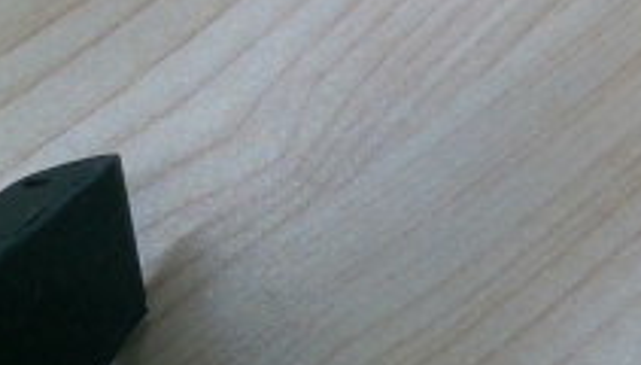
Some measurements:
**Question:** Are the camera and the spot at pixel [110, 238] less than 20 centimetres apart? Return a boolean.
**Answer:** True

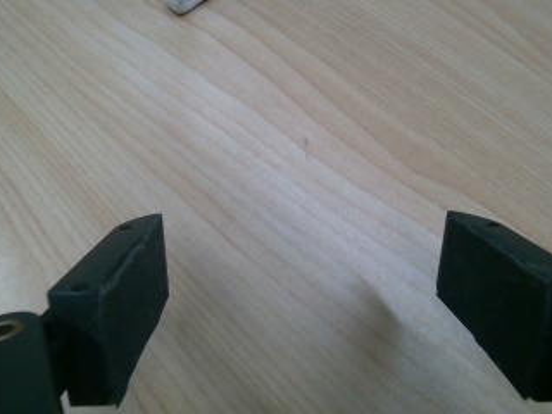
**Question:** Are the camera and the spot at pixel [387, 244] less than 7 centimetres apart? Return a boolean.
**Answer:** False

